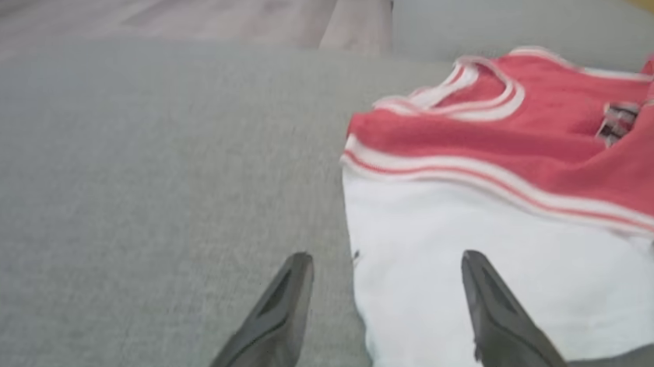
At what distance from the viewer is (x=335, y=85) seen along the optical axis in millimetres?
293

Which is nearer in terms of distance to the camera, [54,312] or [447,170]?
[54,312]

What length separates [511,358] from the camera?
0.069 metres

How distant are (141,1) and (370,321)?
198.9 cm

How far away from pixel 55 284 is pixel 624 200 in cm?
24.2

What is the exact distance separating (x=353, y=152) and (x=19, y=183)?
6.27 inches

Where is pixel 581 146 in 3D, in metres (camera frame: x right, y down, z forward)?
(0.141, -0.022, 0.197)

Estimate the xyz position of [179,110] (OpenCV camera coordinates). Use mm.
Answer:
(-89, -44, 256)

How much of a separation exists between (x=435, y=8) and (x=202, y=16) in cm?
121.9

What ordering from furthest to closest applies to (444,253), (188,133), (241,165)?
(188,133) > (241,165) > (444,253)

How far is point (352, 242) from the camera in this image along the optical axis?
16.1 centimetres

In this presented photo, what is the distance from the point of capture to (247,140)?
0.225 m

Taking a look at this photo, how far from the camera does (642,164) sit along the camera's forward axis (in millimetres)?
167

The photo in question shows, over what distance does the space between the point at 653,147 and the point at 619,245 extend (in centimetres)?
6.8

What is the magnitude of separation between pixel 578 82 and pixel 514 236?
0.217 meters

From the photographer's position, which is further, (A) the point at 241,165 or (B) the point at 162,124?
(B) the point at 162,124

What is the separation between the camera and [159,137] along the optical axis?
23.0 cm

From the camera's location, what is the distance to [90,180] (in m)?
0.198

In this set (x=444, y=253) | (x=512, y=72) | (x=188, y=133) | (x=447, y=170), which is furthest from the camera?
(x=512, y=72)

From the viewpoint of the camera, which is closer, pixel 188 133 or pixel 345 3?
pixel 188 133

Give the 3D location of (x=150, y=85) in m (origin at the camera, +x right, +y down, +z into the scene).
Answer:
(-0.120, -0.067, 0.292)

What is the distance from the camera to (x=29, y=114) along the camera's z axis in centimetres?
26.0

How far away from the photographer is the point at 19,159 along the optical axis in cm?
21.8
